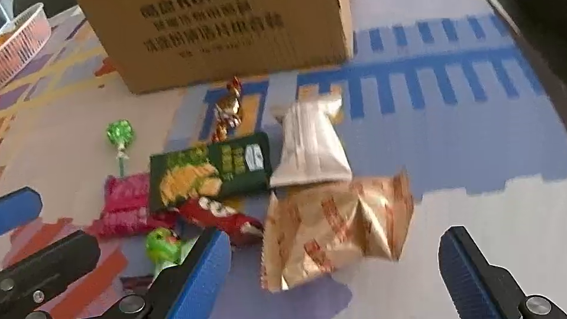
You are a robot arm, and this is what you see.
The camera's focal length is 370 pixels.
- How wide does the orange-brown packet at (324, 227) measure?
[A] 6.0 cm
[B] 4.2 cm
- B
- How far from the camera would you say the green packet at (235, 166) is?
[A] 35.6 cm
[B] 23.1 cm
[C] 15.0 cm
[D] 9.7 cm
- B
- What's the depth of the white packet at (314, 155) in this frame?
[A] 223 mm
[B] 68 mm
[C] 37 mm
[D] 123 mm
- A
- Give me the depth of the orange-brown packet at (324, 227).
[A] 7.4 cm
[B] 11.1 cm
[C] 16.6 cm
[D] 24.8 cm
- C
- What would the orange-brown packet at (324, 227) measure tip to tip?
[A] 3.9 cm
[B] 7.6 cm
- B
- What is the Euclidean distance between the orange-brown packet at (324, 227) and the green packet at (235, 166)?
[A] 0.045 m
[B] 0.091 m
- B
